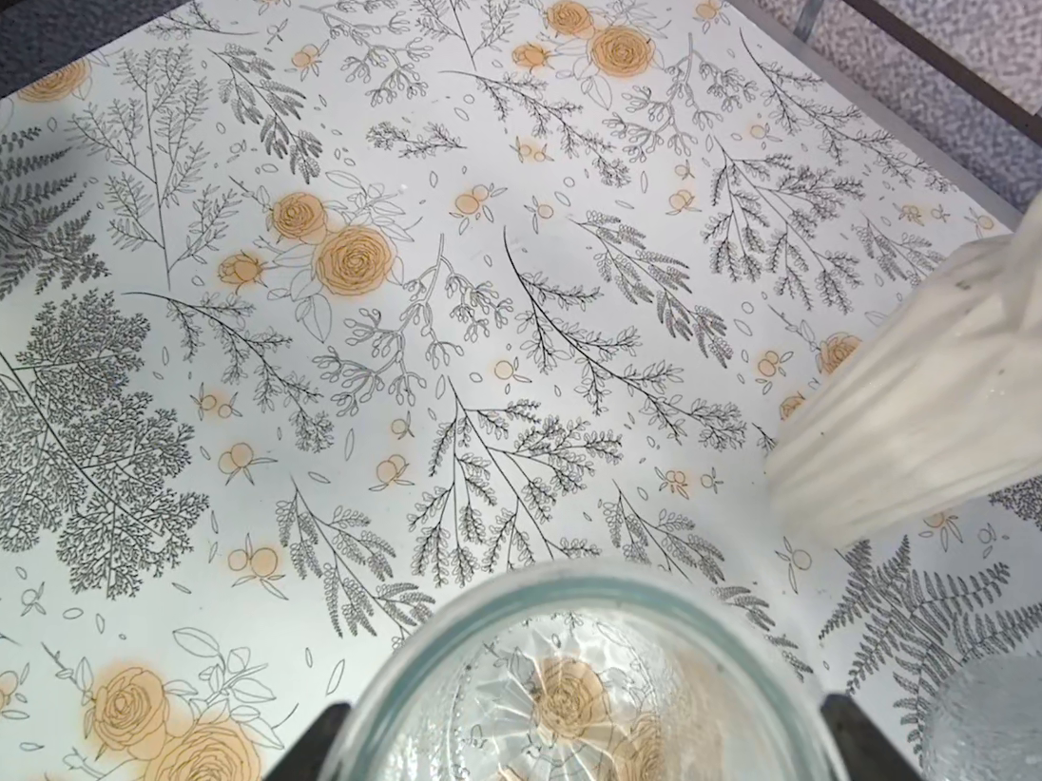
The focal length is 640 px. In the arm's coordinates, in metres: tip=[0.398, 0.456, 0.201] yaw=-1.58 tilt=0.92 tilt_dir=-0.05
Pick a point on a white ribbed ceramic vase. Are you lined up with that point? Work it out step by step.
White ribbed ceramic vase: pixel (1023, 360)
Where the gripper would land if lowered vertically: (558, 715)
Offset right in the picture ≈ 0.104 m
Offset up in the picture ≈ 0.073 m
Picture right, in the arm's axes = (cos(yaw), sin(yaw)) = (cos(-1.58), sin(-1.58)) = (-0.009, -1.000)
Picture up, in the arm's axes = (-sin(yaw), cos(yaw)) = (1.000, -0.009)
Move = offset right × picture right + offset up × picture up = 0.104 × (-0.009, -1.000) + 0.073 × (1.000, -0.009) = (0.072, -0.105) m
Target = tip + move = (0.398, 0.456) + (0.072, -0.105) = (0.470, 0.351) m
Length of the move = √(0.072² + (-0.105)²) = 0.127 m
Lined up (within 0.02 m)? 0.127 ≥ 0.02, so no
